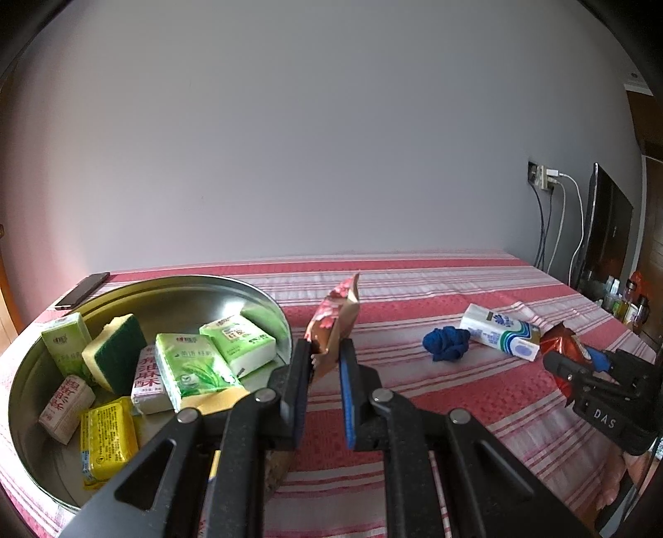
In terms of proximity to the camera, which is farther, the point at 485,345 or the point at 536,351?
the point at 485,345

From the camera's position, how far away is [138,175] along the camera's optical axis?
387 millimetres

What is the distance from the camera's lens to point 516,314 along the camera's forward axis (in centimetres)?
30.3

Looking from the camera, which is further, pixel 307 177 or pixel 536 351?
pixel 307 177

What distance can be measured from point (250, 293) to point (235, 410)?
17.8 centimetres

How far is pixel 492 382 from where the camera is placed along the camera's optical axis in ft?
0.63

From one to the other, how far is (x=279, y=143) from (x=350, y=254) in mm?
272

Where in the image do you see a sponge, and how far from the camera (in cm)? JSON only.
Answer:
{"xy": [118, 352], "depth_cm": 16.0}

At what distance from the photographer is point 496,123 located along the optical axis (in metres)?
0.47

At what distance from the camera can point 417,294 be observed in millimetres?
368

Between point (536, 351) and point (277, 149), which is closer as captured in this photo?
point (536, 351)

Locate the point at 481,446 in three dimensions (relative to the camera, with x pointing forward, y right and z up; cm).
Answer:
(5.0, 4.5, -4.6)

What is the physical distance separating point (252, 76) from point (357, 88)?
21.2 cm

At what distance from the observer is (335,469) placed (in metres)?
0.13

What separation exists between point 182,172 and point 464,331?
536mm

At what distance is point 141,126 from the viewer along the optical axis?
0.35 metres

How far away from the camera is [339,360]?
0.372 feet

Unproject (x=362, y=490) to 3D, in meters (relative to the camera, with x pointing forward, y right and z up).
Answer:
(0.117, 0.024, -0.128)
